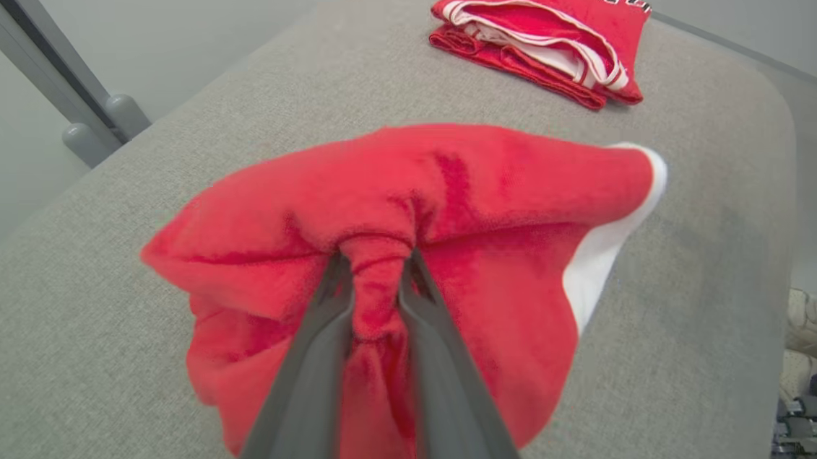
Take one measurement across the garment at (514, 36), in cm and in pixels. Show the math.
Real size ≈ 18.2 cm
Endpoints: (438, 29), (636, 48)
Size in the image = sqrt((636 - 438)^2 + (48 - 29)^2) = 199 px
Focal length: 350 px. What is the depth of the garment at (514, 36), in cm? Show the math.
Distance = focal length * real size / size in the image = 350 * 18.2 / 199 = 32.0 cm
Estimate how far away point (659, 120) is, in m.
0.29
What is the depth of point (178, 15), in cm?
50.1
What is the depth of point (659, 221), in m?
0.24
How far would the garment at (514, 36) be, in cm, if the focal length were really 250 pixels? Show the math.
Distance = focal length * real size / size in the image = 250 * 18.2 / 199 = 22.9 cm
